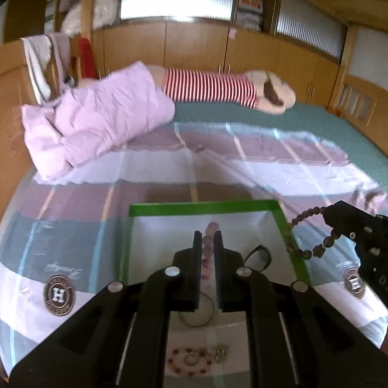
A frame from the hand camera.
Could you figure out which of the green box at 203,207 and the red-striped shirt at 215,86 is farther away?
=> The red-striped shirt is the more distant one.
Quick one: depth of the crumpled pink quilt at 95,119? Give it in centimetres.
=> Roughly 46.6 centimetres from the viewpoint.
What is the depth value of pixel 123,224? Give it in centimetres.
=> It's roughly 35.5 centimetres from the lens.
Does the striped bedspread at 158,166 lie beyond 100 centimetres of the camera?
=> No.
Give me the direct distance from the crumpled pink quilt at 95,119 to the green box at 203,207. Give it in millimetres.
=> About 426 millimetres, straight-line.
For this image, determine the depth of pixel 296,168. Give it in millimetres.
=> 515 millimetres, roughly.
